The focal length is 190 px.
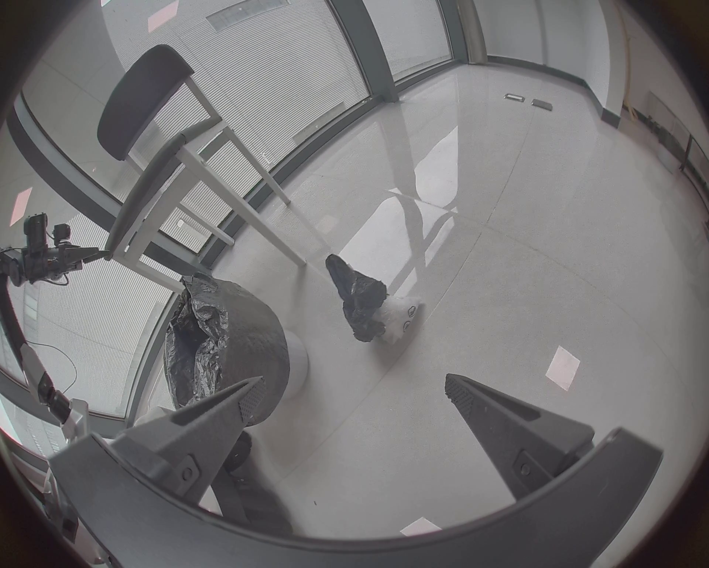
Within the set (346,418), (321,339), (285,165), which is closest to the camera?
(346,418)

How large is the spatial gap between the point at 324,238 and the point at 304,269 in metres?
0.110

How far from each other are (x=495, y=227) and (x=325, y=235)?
1.496 ft

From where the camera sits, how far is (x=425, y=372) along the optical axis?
0.313 m

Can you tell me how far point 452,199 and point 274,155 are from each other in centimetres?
87.5

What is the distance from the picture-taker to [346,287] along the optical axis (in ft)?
0.980

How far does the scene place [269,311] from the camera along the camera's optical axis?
363 millimetres

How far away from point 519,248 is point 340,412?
507 millimetres

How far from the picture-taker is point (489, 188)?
0.412 meters

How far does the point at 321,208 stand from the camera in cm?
63.3

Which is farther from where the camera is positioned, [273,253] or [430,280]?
[273,253]

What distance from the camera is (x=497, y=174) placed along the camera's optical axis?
420 mm

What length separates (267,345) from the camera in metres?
0.288

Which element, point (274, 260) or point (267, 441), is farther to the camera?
point (274, 260)

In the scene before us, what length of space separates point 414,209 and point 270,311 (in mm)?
432

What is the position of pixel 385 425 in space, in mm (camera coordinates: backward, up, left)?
(-298, -254, -57)

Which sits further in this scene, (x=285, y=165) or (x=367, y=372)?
(x=285, y=165)

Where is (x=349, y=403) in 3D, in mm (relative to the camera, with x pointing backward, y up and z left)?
(-339, -232, 10)

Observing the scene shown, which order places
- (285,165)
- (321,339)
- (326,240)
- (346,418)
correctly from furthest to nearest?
(285,165)
(326,240)
(321,339)
(346,418)

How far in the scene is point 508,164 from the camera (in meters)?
0.420

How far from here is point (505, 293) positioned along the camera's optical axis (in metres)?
0.309

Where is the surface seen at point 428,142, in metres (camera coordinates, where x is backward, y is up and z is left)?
(-0.585, 0.530, -0.277)

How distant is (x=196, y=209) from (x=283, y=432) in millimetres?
940
